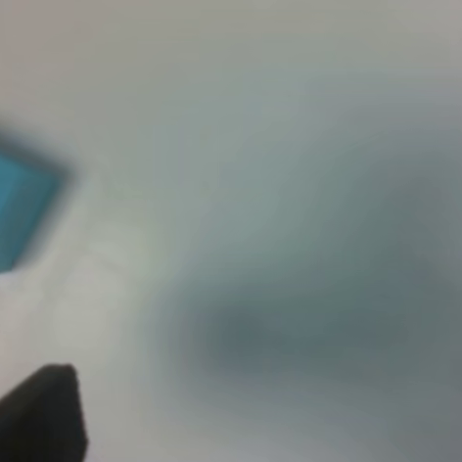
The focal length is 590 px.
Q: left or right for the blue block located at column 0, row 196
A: left
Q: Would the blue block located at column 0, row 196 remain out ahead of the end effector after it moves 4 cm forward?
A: yes
